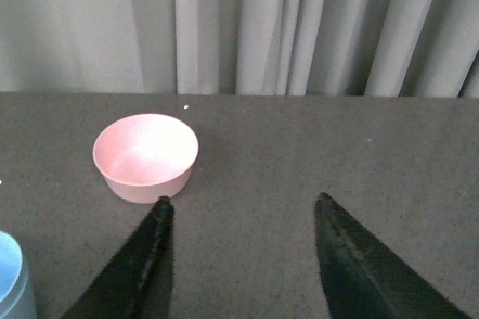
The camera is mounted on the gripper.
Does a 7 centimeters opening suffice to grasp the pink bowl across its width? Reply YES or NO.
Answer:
NO
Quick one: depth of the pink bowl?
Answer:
54.7 centimeters
